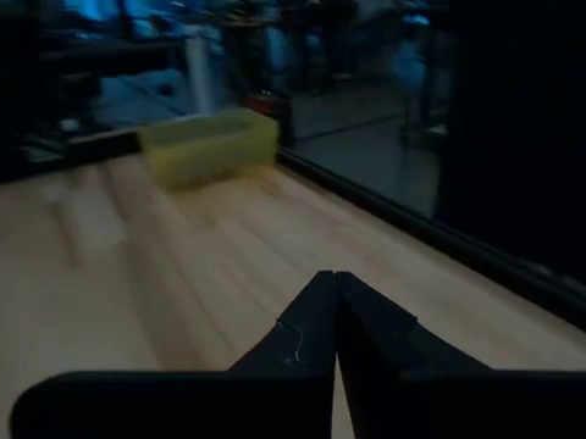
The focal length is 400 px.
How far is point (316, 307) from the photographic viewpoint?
3.14 inches

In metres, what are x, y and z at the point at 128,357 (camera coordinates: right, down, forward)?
(-0.123, 0.103, 0.294)

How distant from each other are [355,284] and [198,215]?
0.41 m

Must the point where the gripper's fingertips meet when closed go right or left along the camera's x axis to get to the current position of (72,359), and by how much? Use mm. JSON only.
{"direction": "left", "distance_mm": 178}

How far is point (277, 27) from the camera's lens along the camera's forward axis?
165.59 inches

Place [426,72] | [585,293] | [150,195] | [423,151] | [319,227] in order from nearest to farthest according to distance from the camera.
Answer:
[585,293] < [319,227] < [150,195] < [423,151] < [426,72]

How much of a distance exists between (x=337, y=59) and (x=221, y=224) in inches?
171.51

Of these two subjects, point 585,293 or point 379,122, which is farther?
point 379,122

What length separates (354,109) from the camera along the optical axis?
414.8 centimetres

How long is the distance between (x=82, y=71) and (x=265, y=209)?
0.32 metres

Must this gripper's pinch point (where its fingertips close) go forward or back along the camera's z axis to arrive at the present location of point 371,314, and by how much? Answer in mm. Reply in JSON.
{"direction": "back", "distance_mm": 32}

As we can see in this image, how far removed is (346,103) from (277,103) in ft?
4.89

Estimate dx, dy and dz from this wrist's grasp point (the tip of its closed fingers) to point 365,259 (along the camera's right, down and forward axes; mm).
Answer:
(60, 20, 278)

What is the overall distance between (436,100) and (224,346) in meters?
3.42

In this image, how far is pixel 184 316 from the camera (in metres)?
0.33

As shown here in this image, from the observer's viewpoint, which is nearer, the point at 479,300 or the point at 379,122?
the point at 479,300

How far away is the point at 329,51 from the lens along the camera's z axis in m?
4.36

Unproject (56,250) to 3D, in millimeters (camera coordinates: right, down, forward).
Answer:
(-260, 34, 435)

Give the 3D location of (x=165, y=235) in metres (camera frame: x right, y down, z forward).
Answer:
(-0.145, 0.019, 0.450)

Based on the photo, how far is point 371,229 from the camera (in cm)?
43.5

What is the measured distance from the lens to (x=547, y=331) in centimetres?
29.2

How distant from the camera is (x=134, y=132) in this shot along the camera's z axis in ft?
2.51

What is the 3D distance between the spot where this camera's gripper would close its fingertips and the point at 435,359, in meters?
0.05

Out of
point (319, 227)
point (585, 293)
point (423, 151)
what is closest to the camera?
point (585, 293)

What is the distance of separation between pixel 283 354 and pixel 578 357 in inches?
11.71

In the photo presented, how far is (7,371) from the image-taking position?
11.38 inches
